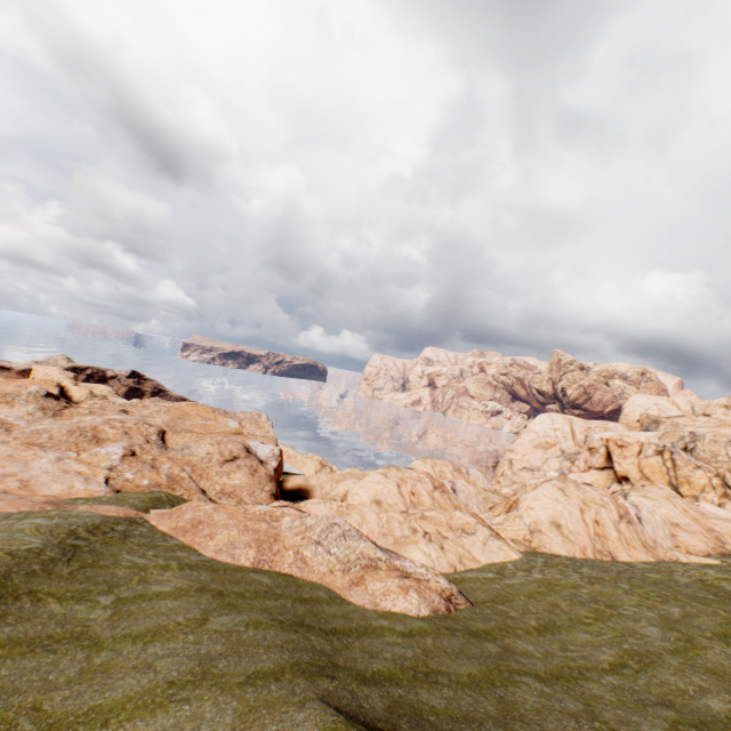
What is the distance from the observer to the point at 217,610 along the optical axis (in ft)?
38.0

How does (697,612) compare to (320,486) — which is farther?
(320,486)

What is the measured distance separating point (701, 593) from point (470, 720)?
21.5m

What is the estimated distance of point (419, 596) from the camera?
15.8m

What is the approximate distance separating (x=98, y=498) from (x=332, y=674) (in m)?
24.1

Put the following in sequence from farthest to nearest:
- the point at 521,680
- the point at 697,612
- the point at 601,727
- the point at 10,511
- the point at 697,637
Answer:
the point at 10,511
the point at 697,612
the point at 697,637
the point at 521,680
the point at 601,727

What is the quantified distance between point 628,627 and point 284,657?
14969 mm

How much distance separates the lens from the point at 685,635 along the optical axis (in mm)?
14539

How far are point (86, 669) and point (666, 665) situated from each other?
57.0ft

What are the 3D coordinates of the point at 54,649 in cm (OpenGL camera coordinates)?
(-760, -693, -893)

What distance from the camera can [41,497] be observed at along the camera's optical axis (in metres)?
23.7

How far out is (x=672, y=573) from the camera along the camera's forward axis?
2606 centimetres

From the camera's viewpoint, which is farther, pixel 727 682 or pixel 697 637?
pixel 697 637

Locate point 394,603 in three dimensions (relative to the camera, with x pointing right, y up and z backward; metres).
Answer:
(1.21, -9.93, -15.24)

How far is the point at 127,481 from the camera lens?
29.3m

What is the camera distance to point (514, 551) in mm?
26094

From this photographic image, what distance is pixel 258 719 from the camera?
6180mm

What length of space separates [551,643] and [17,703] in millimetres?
15868

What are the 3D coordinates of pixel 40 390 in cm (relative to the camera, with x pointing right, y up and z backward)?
(-4009, -303, -4509)

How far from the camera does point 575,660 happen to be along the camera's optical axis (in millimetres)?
12602

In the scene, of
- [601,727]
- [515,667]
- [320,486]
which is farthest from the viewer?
[320,486]

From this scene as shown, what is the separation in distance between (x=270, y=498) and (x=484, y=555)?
2018 cm

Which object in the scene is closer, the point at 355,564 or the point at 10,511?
the point at 355,564
